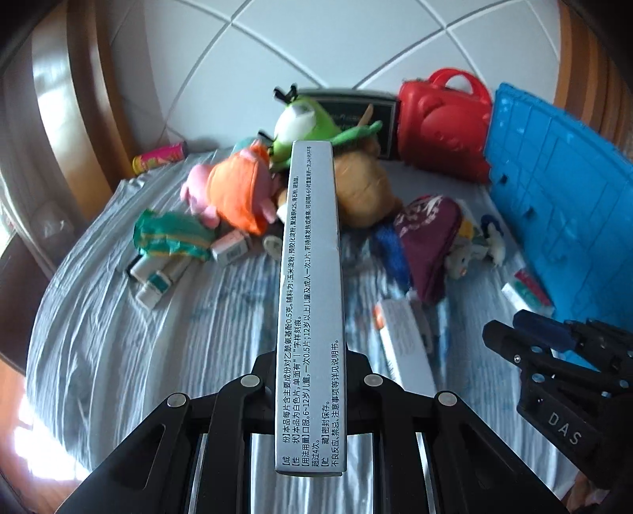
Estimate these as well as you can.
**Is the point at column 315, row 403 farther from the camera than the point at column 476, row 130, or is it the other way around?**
point at column 476, row 130

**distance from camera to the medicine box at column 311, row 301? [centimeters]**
7.6

